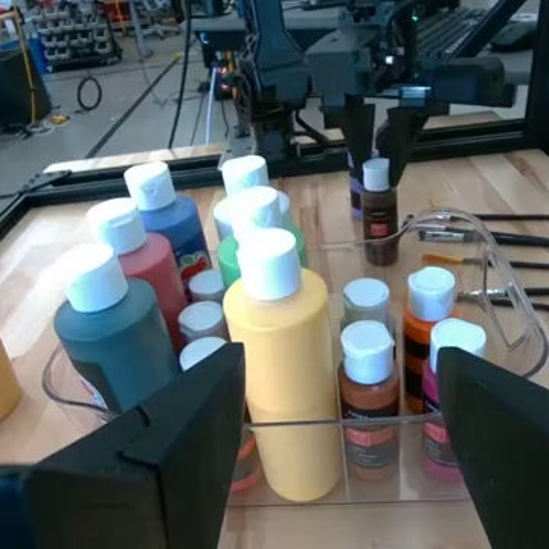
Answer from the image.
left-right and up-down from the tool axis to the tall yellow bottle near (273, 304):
left by 2cm, down by 3cm
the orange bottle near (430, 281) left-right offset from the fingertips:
right by 7cm
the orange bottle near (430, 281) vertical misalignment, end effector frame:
down by 4cm
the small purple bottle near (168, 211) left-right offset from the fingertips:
left by 9cm
